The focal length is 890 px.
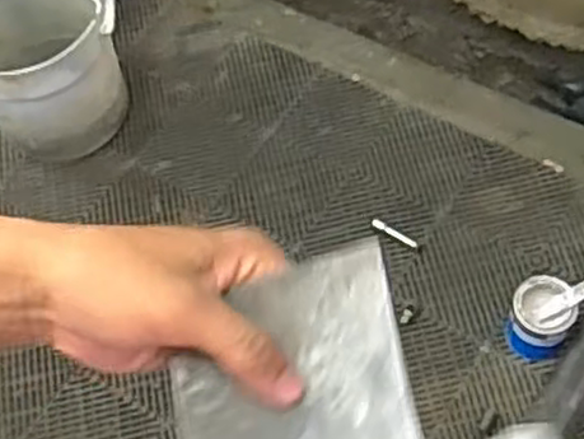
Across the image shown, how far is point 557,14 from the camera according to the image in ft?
6.267

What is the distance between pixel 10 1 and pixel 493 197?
3.322 ft

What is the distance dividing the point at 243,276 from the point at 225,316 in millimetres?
38

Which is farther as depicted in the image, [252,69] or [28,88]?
[252,69]

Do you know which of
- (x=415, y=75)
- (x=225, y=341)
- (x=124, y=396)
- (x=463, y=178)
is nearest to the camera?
(x=225, y=341)

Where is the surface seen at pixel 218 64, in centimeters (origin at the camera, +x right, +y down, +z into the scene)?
(-15.9, -33.8, 198.6)

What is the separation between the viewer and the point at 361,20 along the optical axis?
2.263m

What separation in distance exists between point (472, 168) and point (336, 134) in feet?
0.943

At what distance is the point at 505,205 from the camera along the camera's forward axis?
1.725 meters

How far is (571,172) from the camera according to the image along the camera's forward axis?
1.769 meters

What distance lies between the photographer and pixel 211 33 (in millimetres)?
2030

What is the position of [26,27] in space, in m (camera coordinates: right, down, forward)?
(-0.525, -0.381, 1.840)

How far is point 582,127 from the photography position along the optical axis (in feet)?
6.082

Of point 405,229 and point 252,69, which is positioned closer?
point 405,229

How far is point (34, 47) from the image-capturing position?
185.8 centimetres

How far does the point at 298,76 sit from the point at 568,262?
70.3 centimetres

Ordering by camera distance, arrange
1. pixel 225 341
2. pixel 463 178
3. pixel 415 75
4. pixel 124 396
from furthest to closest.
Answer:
1. pixel 415 75
2. pixel 463 178
3. pixel 124 396
4. pixel 225 341

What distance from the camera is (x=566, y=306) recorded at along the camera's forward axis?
1.456 meters

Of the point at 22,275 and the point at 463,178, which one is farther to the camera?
the point at 463,178

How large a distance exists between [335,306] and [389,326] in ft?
0.088

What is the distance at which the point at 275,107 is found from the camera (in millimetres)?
1907

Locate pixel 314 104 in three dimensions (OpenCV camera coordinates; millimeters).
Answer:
(50, -241, 1895)

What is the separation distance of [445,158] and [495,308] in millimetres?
357
